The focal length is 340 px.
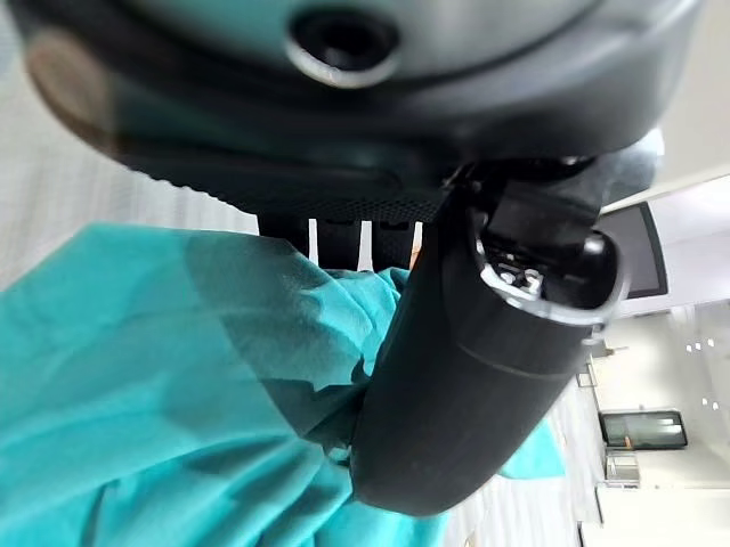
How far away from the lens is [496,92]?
4.7cm

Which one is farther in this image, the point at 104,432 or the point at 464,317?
the point at 104,432

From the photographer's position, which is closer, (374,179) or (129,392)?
(374,179)

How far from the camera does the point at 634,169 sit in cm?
6.1

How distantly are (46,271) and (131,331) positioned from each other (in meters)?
0.031

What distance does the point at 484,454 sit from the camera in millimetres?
74

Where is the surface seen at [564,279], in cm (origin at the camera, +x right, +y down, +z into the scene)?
(3.4, -0.1, 6.5)

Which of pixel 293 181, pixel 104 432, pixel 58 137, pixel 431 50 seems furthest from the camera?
pixel 58 137

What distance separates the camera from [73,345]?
0.118m

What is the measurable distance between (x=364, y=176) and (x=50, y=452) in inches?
4.99

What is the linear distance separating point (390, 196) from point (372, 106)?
0.074ft

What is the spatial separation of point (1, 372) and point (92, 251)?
0.156 ft

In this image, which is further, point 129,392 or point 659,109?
point 129,392

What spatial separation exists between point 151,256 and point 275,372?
70mm

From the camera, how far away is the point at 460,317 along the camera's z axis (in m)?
0.061

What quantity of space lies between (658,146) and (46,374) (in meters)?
0.176

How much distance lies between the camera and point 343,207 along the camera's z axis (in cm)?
7.8

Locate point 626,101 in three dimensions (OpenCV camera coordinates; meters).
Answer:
(0.034, -0.026, 0.048)

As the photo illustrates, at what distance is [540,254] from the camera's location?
0.065 m

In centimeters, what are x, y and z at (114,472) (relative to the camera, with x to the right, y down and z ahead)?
(-8.0, 5.6, 10.3)

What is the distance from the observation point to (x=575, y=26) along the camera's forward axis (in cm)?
4.1

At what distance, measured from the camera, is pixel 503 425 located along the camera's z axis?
0.069 meters

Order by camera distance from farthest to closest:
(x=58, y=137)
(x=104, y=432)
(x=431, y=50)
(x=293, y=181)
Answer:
(x=58, y=137) > (x=104, y=432) > (x=293, y=181) > (x=431, y=50)
